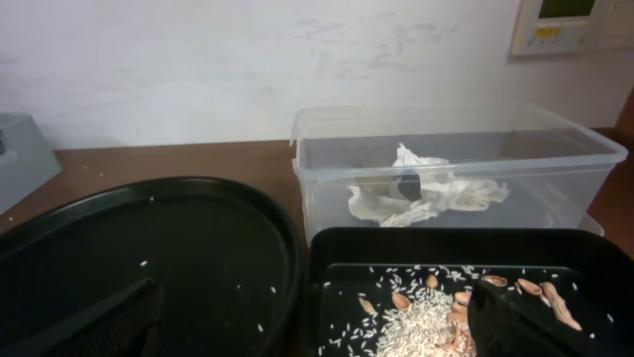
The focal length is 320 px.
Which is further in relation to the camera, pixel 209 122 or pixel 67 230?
pixel 209 122

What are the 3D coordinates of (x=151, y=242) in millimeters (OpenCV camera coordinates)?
(-191, 75, 374)

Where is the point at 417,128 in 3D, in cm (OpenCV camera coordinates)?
(14.8, -7.1, 46.1)

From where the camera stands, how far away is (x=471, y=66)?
557 millimetres

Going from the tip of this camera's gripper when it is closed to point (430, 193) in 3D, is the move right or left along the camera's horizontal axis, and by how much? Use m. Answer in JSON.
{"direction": "right", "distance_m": 0.109}

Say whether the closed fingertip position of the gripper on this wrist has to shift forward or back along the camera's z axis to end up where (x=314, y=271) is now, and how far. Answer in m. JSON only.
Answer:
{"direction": "forward", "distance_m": 0.217}

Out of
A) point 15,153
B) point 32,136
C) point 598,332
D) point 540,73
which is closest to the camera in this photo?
point 598,332

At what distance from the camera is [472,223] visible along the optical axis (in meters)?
0.326

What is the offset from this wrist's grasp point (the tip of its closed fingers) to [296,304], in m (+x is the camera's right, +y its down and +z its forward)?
(-0.015, 0.076, 0.185)

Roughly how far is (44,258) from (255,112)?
0.377 m

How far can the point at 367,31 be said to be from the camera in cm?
53.0

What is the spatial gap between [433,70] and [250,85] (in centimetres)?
32.5

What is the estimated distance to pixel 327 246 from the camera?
32.0 centimetres

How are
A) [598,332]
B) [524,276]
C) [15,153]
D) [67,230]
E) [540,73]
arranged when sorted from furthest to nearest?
[540,73]
[15,153]
[67,230]
[524,276]
[598,332]

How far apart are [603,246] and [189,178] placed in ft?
1.567

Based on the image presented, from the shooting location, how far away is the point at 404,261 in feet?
1.062

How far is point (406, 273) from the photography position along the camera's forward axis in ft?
1.036

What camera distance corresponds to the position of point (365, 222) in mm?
319

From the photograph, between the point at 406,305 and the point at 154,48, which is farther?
the point at 154,48

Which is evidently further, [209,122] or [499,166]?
[209,122]

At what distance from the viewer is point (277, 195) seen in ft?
1.496

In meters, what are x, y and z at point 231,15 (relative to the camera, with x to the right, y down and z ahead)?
(-0.134, -0.263, 0.517)

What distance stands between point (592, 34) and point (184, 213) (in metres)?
0.689

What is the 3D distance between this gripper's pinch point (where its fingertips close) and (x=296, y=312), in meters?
0.202

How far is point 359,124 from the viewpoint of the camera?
46.1cm

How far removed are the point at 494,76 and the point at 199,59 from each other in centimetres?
51.9

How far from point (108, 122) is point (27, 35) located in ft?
0.577
